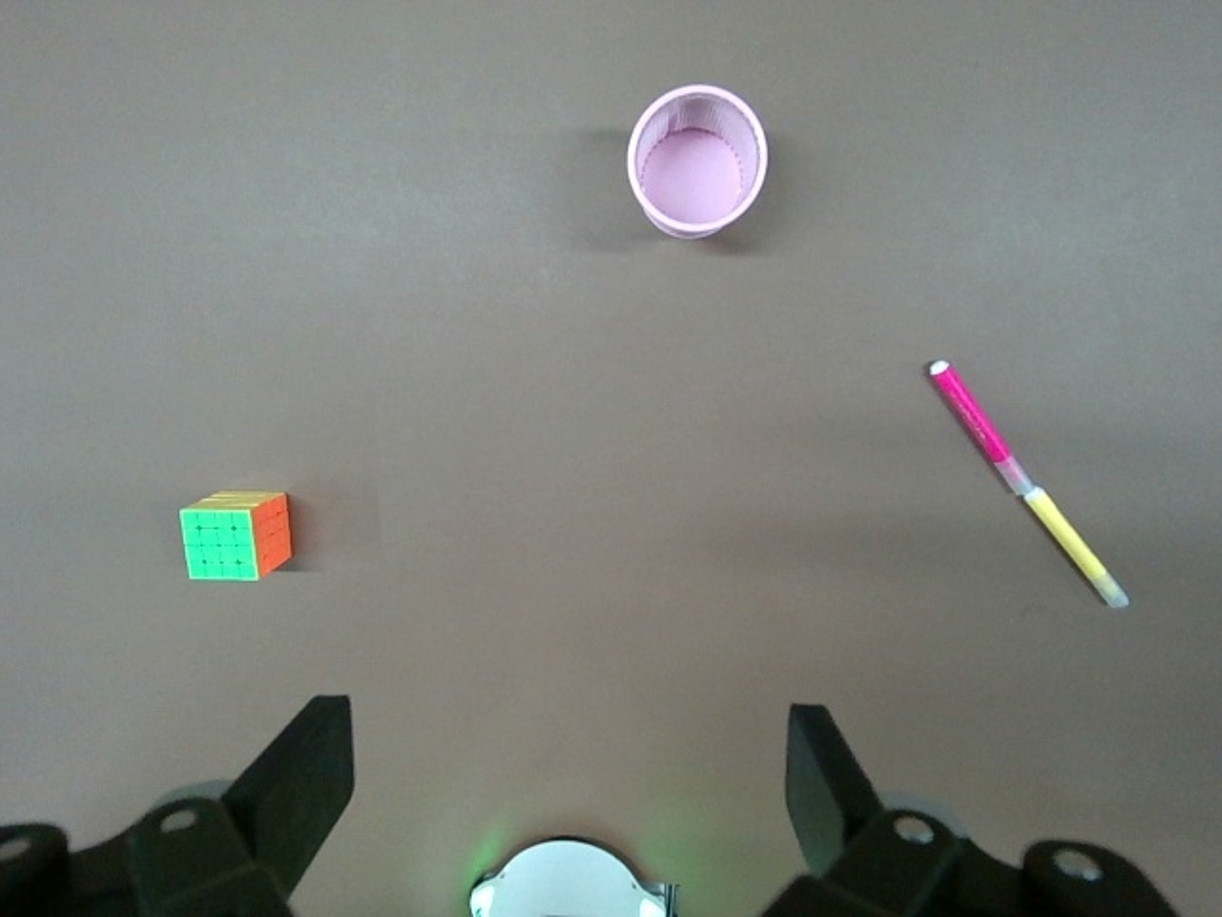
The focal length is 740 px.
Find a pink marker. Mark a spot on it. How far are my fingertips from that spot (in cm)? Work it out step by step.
Where the fingertips would meet: at (570, 746), depth ≈ 16.4 cm
Pink marker: at (944, 373), depth ≈ 58.3 cm
Forward = object depth - fingertip depth = 58.3 - 16.4 = 41.9 cm
Right of the fingertips ≈ 26.9 cm
Down from the fingertips ≈ -13.6 cm
Distance = √(forward² + right² + down²) = √(41.9² + 26.9² + (-13.6)²) = 51.6 cm
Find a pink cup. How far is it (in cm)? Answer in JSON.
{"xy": [697, 148], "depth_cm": 55.6}
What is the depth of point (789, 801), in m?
0.147
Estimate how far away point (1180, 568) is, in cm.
61.4
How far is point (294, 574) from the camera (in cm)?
65.6
